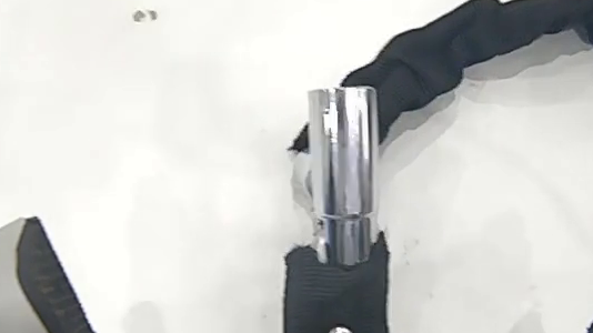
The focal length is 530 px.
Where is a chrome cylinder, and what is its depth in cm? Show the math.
Pixel: (342, 113)
Edges: (342, 88), (347, 265)
Size in the image = √((347 − 342)² + (265 − 88)²) = 177 px
Physical size ≈ 4.6 cm
Distance from the camera = focal length × physical size ÷ size in the image = 530 × 4.6 ÷ 177 = 13.8 cm
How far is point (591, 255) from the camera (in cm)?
17.0
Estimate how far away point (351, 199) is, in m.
0.137
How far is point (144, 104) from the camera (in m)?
0.190
